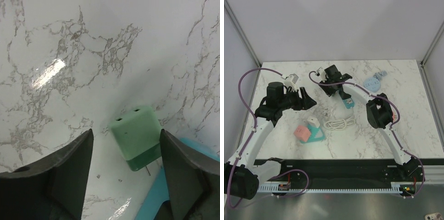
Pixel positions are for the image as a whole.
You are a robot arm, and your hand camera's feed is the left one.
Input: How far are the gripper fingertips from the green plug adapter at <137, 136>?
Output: about 0.01 m
